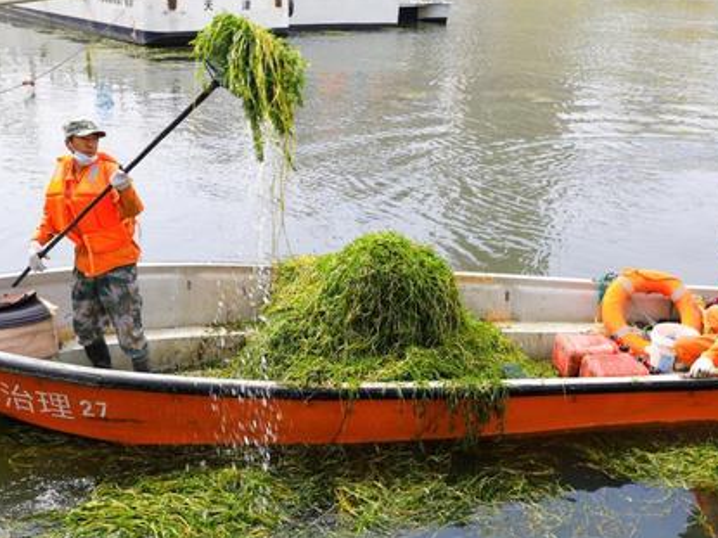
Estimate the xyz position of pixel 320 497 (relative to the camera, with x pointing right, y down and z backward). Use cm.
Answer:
(-27, 164, -663)

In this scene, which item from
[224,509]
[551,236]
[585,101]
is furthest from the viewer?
[585,101]

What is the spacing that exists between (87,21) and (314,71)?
10.3 meters

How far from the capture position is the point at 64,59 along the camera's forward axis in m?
26.4

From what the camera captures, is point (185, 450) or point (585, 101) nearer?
point (185, 450)

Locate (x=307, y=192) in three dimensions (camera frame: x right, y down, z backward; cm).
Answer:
(-80, -117, -1439)

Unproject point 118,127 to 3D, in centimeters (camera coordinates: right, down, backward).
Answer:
(-466, -275, -1826)

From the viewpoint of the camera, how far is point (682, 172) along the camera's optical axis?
1606cm

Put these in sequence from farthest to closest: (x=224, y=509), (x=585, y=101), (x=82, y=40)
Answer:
(x=82, y=40) > (x=585, y=101) > (x=224, y=509)

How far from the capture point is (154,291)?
826 centimetres

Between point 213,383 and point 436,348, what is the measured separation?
1715 millimetres

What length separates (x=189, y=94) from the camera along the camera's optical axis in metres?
21.8

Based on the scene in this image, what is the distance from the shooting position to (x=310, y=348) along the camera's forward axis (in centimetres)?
703

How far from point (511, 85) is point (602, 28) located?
1458 cm

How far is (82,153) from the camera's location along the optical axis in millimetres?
6910

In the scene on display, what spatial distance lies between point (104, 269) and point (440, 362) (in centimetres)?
262

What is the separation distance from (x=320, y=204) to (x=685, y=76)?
52.1 feet

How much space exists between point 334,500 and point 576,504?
5.85ft

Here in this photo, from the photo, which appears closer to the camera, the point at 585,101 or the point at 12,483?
the point at 12,483

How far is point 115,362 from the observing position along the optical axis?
7795 mm

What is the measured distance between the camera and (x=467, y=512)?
6.60 metres

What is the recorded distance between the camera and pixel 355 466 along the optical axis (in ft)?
22.9
